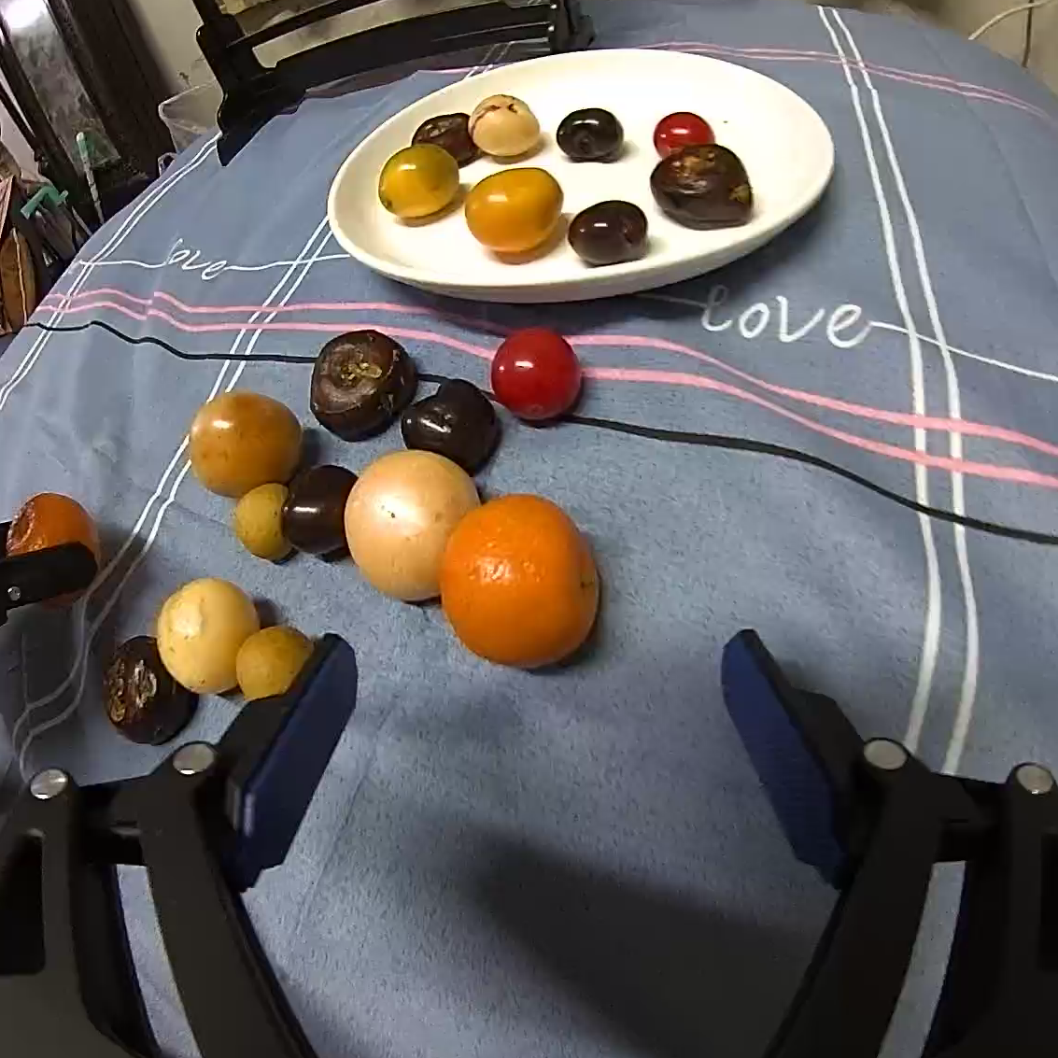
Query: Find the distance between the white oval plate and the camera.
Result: Along the camera's viewing axis, the white oval plate is 236 mm out.
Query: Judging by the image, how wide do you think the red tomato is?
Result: The physical width of the red tomato comes out to 32 mm.
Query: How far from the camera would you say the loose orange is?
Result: The loose orange has a depth from the camera of 133 mm.
